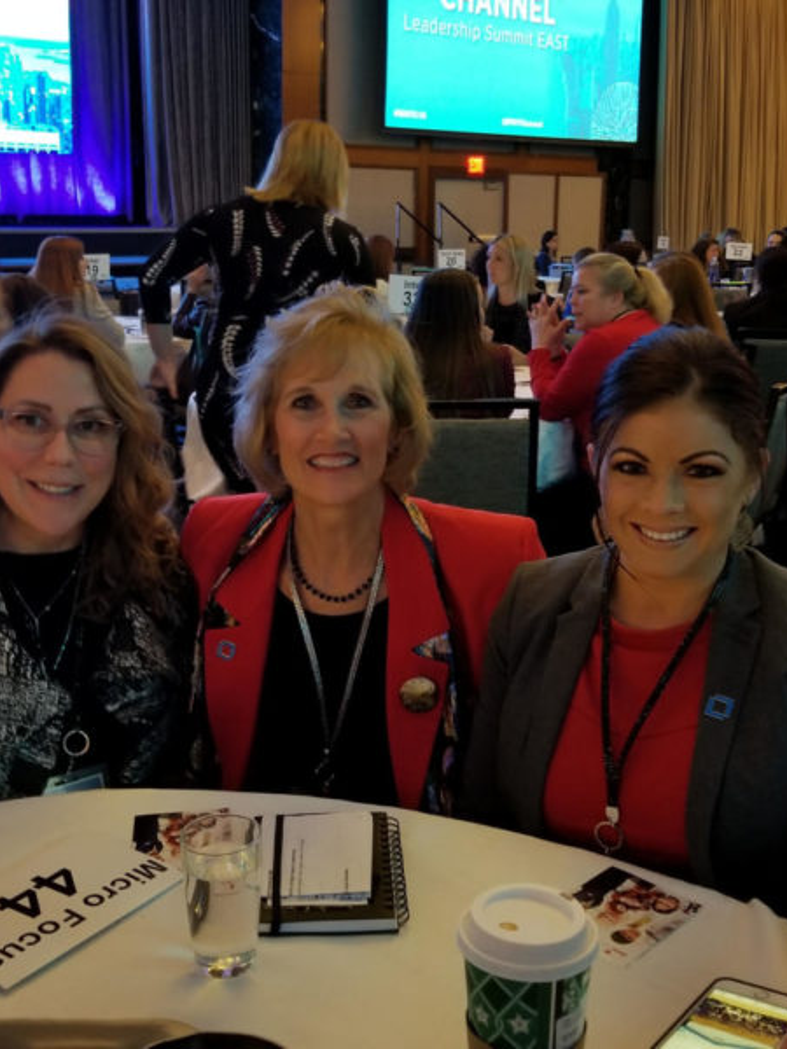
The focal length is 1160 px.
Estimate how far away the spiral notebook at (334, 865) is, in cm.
112.3
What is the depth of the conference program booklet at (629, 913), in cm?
114.4
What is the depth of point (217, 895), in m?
1.06
